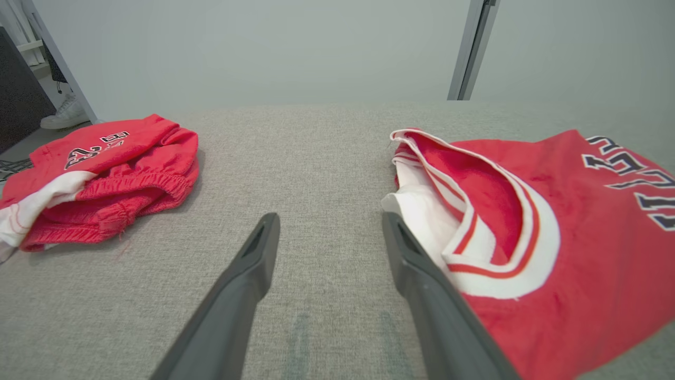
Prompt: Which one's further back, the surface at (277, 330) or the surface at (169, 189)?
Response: surface at (169, 189)

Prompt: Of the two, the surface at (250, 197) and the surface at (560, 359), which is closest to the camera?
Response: surface at (560, 359)

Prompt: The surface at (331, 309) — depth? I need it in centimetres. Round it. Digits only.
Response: 15

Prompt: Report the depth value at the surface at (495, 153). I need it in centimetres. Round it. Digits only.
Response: 20

